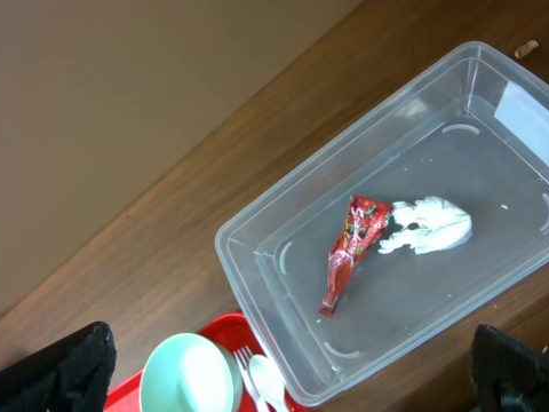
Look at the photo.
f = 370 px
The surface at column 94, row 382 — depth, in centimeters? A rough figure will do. Approximately 9 centimeters.
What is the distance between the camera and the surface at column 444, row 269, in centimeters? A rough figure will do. Approximately 37 centimeters.
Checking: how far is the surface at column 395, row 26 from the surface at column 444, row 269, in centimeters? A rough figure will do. Approximately 32 centimeters.
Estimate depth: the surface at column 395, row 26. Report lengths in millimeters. Approximately 477 millimeters.
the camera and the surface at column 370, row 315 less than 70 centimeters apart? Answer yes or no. Yes.
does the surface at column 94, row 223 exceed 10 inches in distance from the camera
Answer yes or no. Yes.
